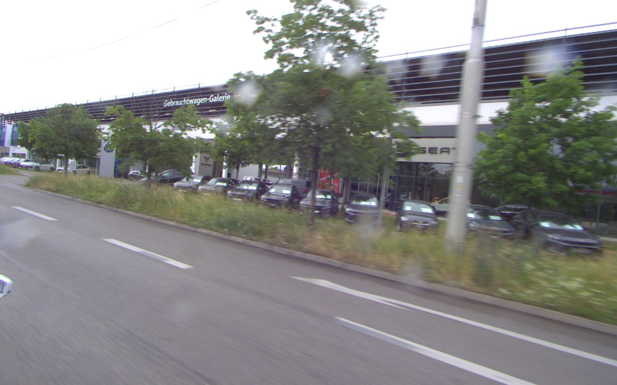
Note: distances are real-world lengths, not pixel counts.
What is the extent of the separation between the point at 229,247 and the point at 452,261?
220 inches

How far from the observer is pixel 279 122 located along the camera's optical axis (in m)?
9.62

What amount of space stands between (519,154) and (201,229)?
43.4 ft

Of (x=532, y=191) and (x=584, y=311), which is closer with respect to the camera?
(x=584, y=311)

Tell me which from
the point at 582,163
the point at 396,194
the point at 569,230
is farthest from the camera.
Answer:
the point at 396,194

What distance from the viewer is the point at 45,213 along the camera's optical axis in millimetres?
10270

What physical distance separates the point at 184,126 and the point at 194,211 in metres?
5.95

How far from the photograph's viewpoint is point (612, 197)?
3082 cm

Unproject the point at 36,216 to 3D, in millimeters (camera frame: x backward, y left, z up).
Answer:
(-9427, 8115, -440)

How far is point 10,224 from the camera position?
759 cm

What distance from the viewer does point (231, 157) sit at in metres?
24.1

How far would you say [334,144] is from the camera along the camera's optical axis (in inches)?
354

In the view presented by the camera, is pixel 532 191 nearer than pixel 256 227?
No

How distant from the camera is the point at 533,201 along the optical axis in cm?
1439

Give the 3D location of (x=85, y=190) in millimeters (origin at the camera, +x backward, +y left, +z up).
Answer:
(-15994, 11292, 507)

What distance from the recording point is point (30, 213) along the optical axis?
9741 mm

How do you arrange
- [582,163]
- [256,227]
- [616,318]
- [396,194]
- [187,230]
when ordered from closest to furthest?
1. [616,318]
2. [256,227]
3. [187,230]
4. [582,163]
5. [396,194]

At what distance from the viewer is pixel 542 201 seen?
1377cm

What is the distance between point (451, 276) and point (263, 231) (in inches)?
221

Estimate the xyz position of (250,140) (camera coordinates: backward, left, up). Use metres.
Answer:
(-10.14, 1.90, 1.87)

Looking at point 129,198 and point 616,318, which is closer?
point 616,318

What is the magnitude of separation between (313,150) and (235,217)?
11.4 ft

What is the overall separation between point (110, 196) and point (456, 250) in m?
14.9
